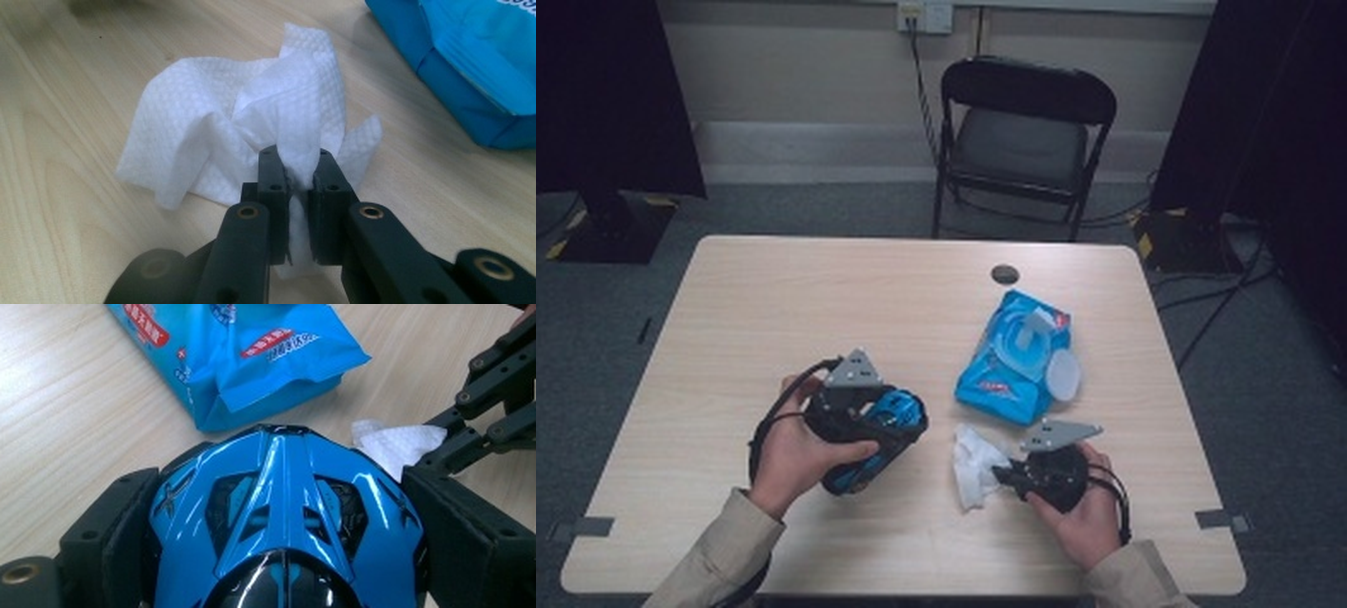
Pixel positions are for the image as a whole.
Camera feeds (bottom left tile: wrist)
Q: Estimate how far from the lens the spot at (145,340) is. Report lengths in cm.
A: Approx. 24.5 cm.
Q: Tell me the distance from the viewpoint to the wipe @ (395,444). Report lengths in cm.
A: Approx. 21.6 cm.
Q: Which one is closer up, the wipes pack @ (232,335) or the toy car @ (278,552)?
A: The toy car.
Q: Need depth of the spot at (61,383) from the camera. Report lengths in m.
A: Approx. 0.237 m.
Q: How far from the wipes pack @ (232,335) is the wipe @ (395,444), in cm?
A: Approx. 10.9 cm.
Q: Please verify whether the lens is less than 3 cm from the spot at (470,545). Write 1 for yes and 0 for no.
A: 0
